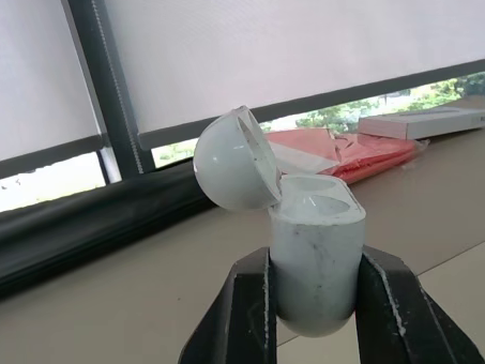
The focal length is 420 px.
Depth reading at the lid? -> Roughly 8.0 cm.
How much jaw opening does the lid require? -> Around 1.7 cm, I'd say.
